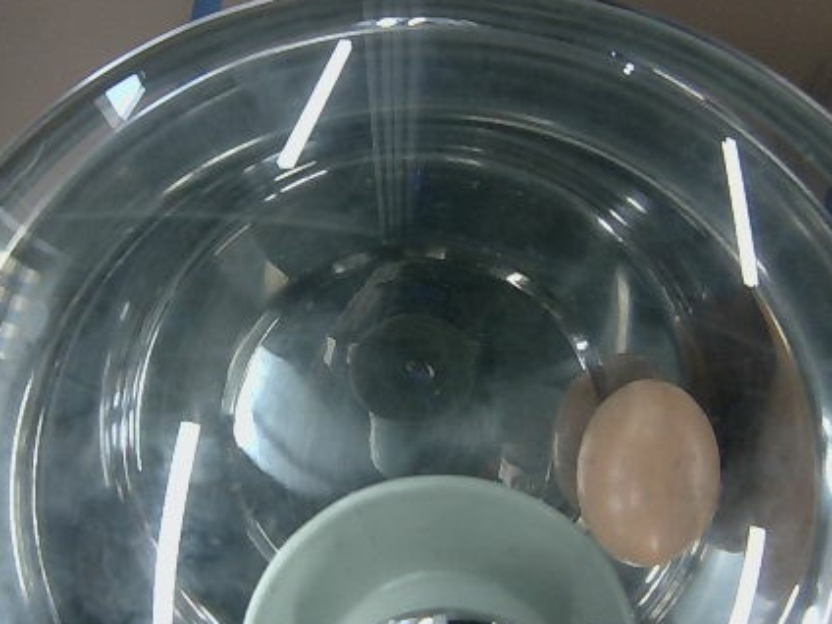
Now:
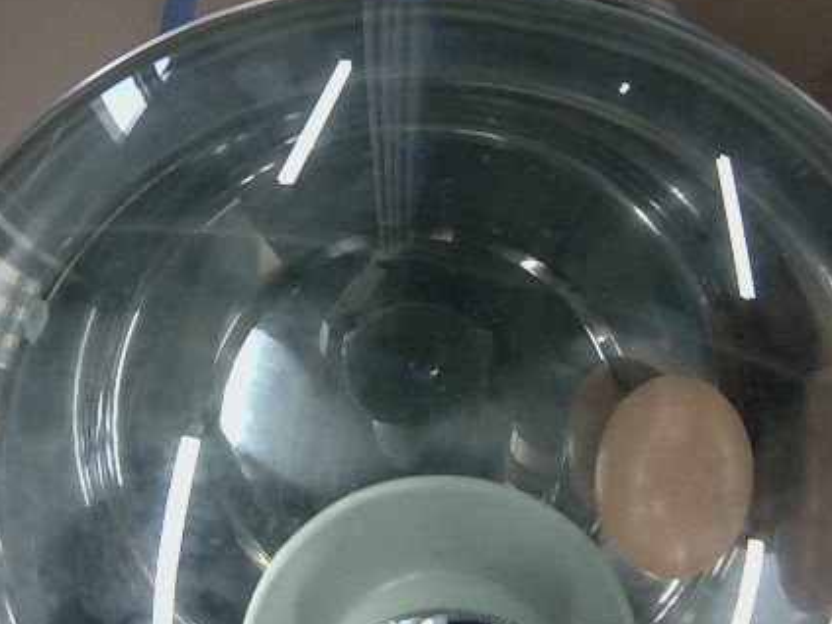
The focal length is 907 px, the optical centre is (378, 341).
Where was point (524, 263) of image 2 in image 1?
[511, 279]
